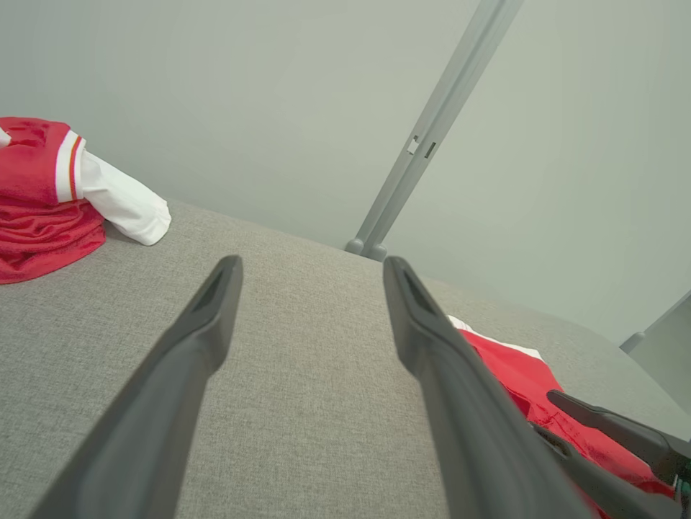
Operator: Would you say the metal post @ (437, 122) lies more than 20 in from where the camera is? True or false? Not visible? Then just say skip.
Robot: True
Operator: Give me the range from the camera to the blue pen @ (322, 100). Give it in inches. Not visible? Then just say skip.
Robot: skip
